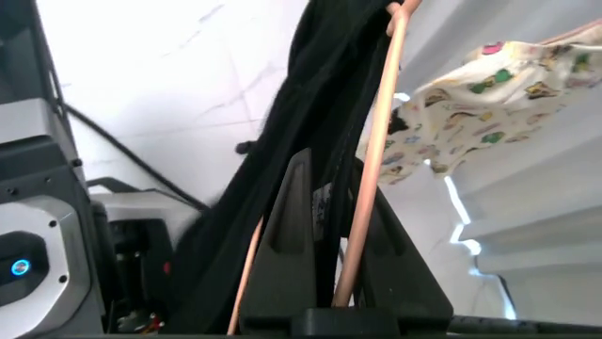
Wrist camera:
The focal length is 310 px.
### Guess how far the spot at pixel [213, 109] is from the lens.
About 126.8 centimetres

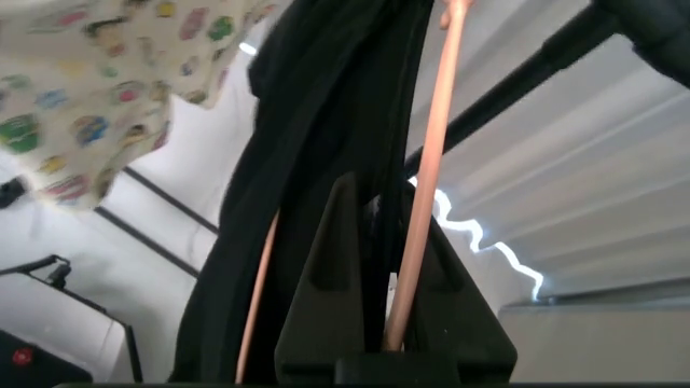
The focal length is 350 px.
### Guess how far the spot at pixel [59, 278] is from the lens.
About 76.0 centimetres

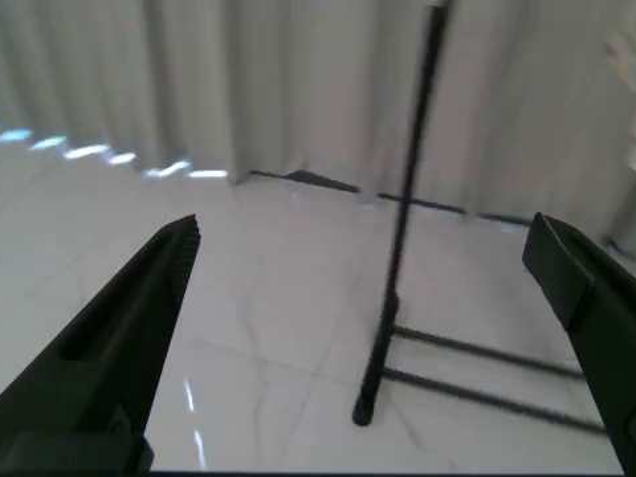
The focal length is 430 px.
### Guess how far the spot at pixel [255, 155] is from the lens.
About 174.3 centimetres

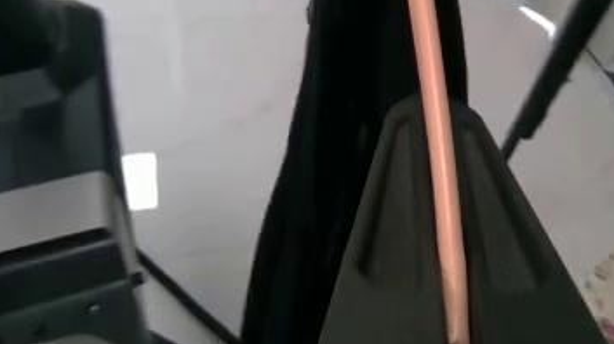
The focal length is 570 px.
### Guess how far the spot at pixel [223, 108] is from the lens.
About 148.7 centimetres

